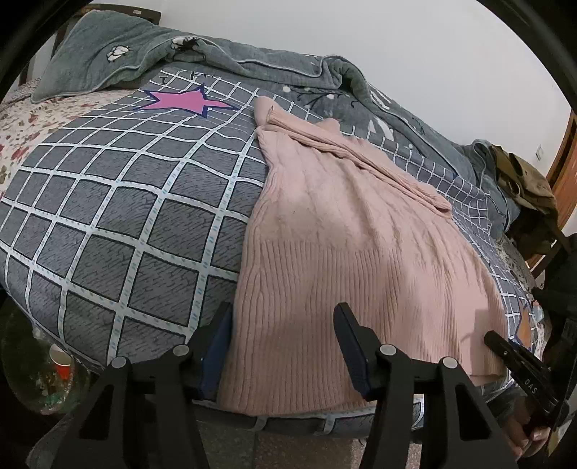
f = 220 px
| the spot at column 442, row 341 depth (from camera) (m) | 0.144 |
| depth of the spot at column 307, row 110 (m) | 0.444 |
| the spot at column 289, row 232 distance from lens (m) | 0.140 |
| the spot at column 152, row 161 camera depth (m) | 0.142 |
